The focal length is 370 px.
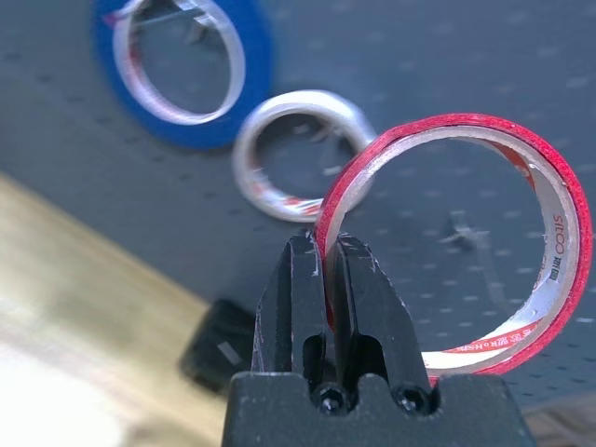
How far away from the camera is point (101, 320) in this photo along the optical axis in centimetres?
33.4

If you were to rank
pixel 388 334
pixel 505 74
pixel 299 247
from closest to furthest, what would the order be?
pixel 388 334 → pixel 299 247 → pixel 505 74

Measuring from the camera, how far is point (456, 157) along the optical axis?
24.4 cm

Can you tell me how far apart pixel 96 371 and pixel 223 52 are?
0.896ft

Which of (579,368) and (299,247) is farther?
(579,368)

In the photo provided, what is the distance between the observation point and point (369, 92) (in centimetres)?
23.2

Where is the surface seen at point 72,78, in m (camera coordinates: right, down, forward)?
(-0.164, -0.109, 0.275)

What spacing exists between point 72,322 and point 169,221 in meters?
0.121

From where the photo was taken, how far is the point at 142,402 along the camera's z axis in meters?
0.312

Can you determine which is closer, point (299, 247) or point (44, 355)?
point (299, 247)

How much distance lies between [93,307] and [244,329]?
0.142 metres

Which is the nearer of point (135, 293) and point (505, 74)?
point (505, 74)

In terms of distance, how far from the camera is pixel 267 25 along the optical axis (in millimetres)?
219

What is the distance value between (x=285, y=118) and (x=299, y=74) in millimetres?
29

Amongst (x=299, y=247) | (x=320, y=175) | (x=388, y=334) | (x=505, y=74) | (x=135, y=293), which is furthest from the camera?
(x=135, y=293)

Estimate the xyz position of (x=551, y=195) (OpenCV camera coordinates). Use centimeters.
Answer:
(9.1, -1.0, 12.7)

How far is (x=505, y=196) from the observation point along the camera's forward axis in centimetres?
25.2

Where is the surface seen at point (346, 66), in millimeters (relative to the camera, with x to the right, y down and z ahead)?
(35, -96, 226)

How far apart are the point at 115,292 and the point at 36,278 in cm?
6.6

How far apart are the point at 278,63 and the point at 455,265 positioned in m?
0.206

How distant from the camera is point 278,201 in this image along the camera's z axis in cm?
27.6

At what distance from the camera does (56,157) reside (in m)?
0.327

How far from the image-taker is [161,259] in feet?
1.226
